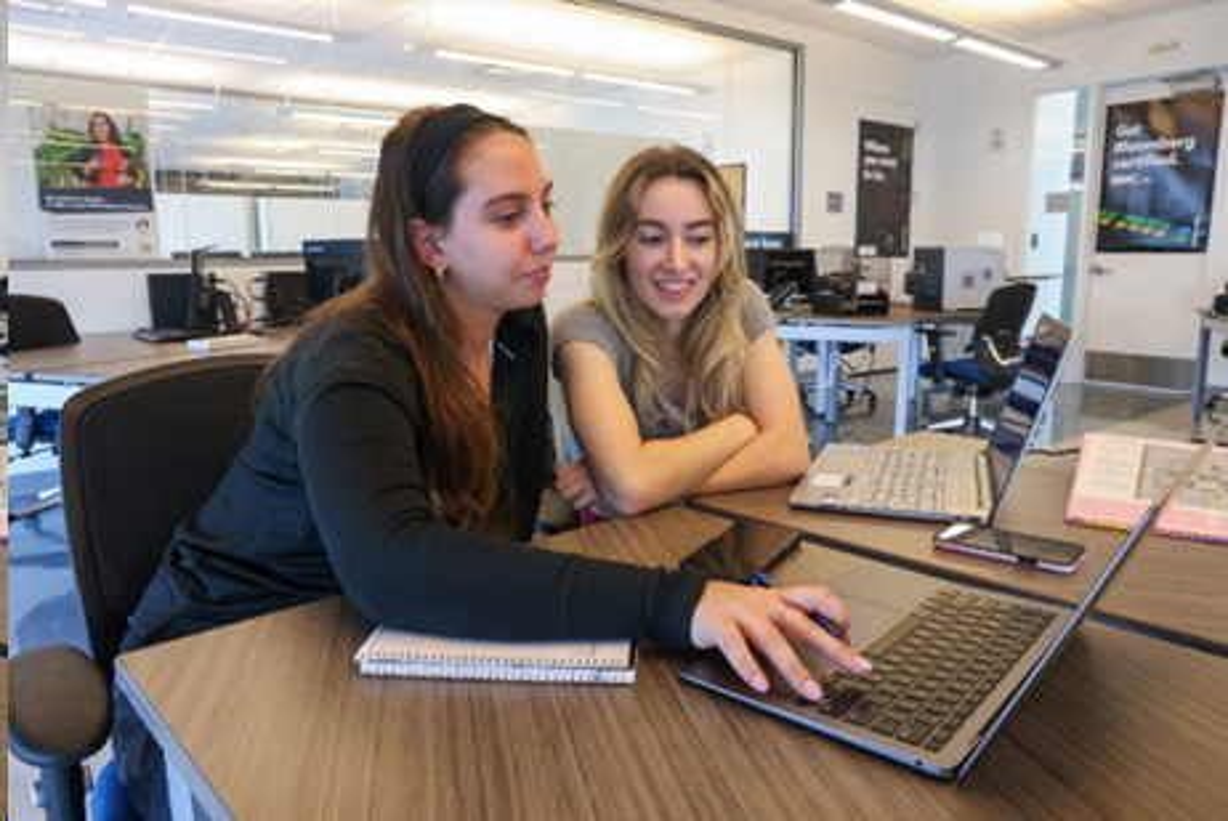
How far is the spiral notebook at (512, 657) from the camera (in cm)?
74.2
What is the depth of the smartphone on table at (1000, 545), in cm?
104.5
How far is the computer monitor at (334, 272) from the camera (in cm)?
378.1
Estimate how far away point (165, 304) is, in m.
4.375
